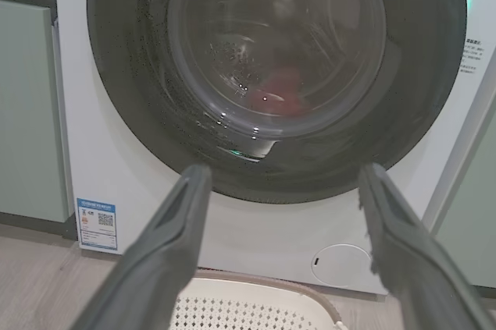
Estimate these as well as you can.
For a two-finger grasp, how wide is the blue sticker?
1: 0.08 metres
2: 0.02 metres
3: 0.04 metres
1
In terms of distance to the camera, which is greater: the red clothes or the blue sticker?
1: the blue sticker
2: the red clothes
1
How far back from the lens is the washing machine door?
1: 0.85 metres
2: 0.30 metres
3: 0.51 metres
3
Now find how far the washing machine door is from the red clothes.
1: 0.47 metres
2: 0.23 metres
2
